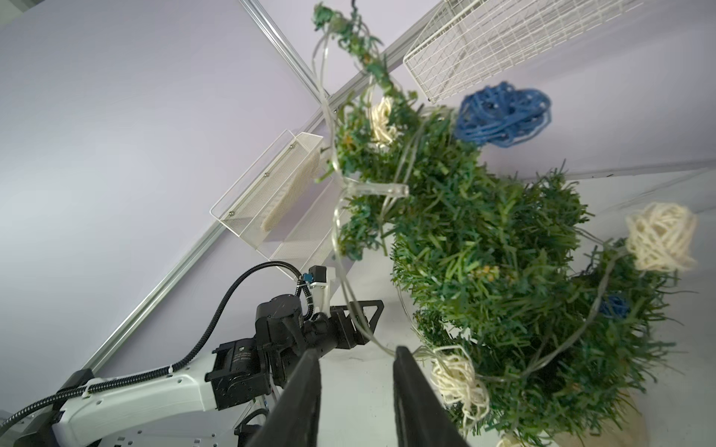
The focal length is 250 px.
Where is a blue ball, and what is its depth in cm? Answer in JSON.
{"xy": [504, 116], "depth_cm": 9.3}
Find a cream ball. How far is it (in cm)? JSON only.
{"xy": [456, 379], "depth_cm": 16.5}
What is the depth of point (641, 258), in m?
0.147
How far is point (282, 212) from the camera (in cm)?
64.8
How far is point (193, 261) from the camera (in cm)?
65.1
